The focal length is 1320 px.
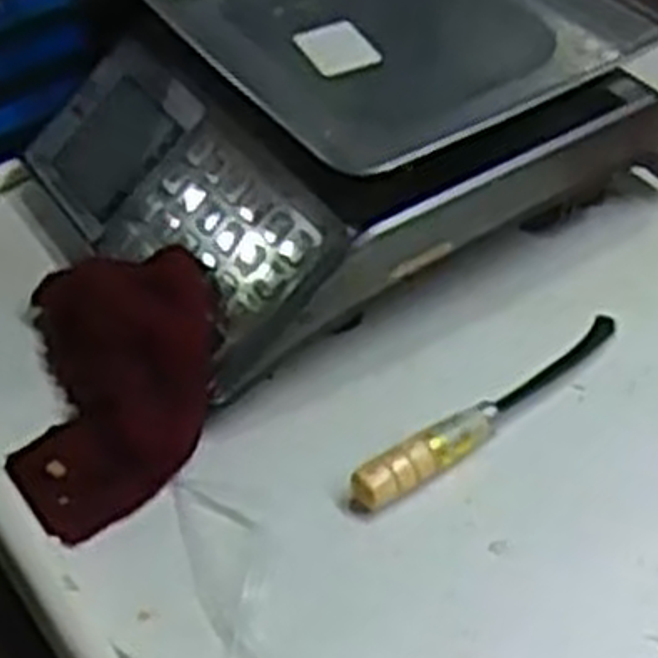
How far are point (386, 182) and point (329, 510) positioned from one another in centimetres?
19.8

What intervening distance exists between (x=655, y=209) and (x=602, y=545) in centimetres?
28.3

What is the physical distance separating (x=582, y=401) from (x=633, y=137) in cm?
18.6

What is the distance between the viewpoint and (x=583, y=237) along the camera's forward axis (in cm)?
86.2

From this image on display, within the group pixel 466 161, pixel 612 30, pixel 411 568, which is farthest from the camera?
pixel 612 30

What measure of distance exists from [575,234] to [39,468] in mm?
373

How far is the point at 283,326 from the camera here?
763 mm

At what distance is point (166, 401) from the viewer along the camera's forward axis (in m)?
0.756

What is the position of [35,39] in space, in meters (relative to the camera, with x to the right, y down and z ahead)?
(-0.212, -0.209, 0.993)

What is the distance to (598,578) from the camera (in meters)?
0.660

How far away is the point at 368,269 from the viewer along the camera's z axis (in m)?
0.763

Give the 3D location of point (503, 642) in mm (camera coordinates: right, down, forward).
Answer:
(87, 157, 646)

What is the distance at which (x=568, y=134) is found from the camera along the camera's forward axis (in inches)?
31.67

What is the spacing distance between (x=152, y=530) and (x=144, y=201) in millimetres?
242

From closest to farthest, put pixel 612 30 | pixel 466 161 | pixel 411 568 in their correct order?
pixel 411 568, pixel 466 161, pixel 612 30

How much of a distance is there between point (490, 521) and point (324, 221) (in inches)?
8.16

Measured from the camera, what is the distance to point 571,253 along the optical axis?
2.795 ft

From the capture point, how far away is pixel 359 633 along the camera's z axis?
2.165 ft

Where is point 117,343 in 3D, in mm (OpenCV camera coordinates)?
(-123, 9, 777)

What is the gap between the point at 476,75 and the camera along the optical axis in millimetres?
836

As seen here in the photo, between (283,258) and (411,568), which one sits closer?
(411,568)

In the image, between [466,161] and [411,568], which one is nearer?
[411,568]
